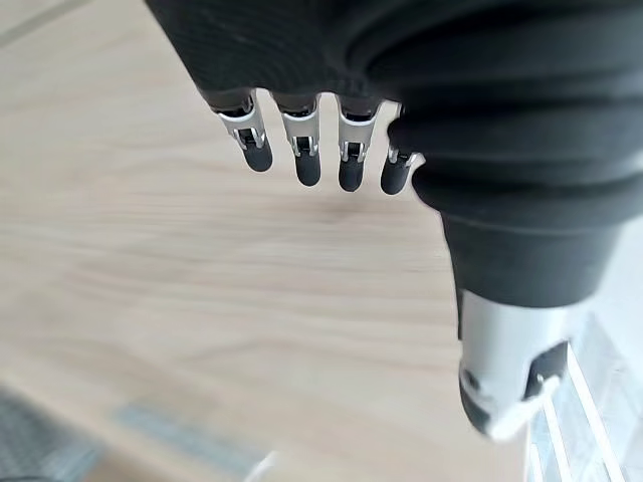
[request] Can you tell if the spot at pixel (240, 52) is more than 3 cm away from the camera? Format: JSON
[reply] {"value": true}
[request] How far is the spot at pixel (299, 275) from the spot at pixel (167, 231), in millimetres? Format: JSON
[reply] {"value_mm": 191}
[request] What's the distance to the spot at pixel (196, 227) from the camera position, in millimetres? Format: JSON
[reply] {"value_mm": 383}
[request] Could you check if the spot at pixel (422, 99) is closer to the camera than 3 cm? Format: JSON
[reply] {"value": false}
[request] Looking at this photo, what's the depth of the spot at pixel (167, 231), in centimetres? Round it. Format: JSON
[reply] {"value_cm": 40}
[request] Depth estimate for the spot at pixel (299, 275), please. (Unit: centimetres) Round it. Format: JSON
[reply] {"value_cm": 34}
